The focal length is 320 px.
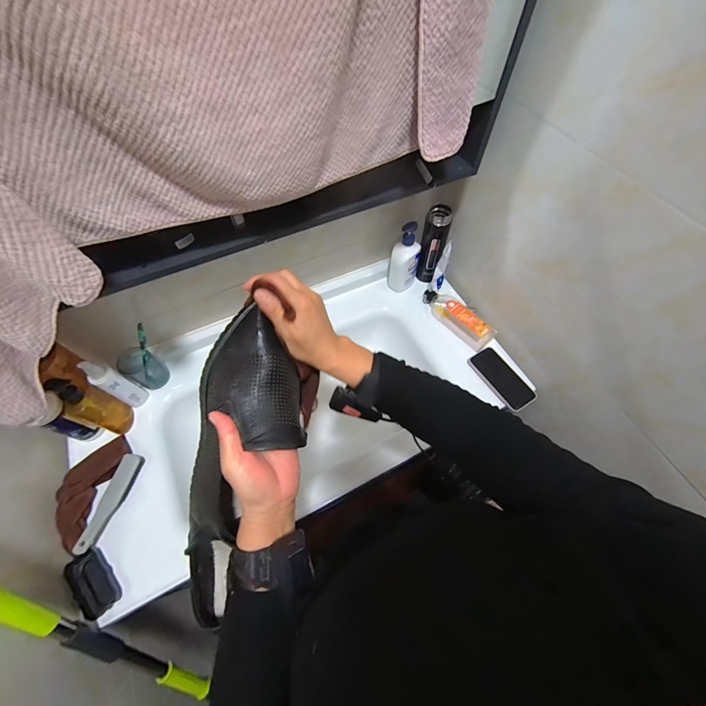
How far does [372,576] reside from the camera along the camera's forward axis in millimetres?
363

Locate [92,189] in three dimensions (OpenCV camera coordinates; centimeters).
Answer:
(-29.8, -18.7, 36.1)

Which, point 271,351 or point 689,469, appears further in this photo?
point 689,469

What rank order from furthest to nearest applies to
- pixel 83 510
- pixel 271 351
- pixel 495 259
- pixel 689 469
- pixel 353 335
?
1. pixel 353 335
2. pixel 495 259
3. pixel 83 510
4. pixel 689 469
5. pixel 271 351

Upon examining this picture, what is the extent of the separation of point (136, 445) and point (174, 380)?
0.167m

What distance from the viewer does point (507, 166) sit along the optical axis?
2.059 feet

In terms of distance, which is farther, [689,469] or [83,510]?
[83,510]

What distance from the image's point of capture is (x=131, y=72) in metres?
0.278

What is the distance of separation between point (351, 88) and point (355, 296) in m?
0.537

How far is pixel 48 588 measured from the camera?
0.551 metres

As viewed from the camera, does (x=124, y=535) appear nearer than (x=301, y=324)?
No

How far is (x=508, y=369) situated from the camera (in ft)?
2.541

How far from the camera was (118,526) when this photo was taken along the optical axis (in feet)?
2.001

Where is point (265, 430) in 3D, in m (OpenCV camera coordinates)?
(-0.093, 0.082, 0.335)

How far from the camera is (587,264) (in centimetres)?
56.0

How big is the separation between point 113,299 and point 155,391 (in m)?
0.226

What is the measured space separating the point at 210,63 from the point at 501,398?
760mm

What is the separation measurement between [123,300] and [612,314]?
98.4 centimetres

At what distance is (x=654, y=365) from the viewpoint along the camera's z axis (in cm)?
51.6

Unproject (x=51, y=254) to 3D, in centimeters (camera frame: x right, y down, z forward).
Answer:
(-30.7, -10.1, 32.2)

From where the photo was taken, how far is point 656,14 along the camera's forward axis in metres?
0.354

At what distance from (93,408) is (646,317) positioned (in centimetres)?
99.5

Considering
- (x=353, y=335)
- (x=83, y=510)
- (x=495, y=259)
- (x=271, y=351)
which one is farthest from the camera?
(x=353, y=335)
